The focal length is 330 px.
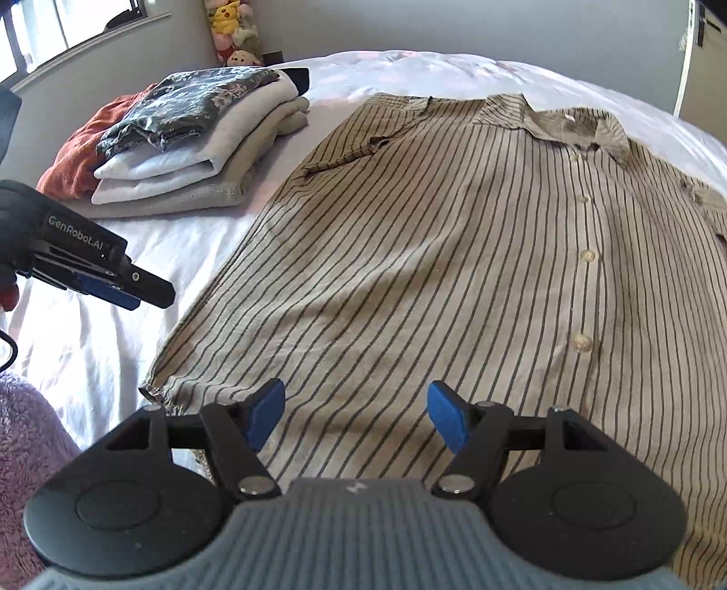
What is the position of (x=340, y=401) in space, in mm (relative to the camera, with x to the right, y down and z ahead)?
(-11, 64, 218)

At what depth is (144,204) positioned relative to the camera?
1.278ft

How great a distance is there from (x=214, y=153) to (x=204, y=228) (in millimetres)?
90

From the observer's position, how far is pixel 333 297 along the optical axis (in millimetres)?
275

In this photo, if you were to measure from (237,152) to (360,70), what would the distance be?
581mm

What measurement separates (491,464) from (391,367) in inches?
6.82

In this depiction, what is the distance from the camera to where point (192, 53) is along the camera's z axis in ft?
4.326

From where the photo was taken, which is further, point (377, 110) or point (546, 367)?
point (377, 110)

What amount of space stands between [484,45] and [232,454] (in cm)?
189.5

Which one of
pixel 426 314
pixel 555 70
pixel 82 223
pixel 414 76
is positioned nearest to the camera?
pixel 82 223

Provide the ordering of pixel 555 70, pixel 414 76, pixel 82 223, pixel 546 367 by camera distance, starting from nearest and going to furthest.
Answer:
pixel 82 223 → pixel 546 367 → pixel 414 76 → pixel 555 70

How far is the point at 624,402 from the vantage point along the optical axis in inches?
7.40

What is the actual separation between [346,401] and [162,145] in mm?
334

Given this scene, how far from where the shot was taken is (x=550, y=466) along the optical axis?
5.5cm

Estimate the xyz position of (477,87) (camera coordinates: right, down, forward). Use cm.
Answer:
(26.0, -47.2, 59.2)

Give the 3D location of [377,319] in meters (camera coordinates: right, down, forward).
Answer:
(0.016, 0.011, 0.262)

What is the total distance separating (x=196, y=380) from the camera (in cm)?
24.9

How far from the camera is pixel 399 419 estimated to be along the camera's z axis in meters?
0.207

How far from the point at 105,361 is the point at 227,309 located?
14.6 cm

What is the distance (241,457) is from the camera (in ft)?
0.210

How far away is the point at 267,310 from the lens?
279 millimetres

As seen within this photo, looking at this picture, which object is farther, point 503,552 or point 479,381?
point 479,381

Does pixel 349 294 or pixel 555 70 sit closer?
pixel 349 294
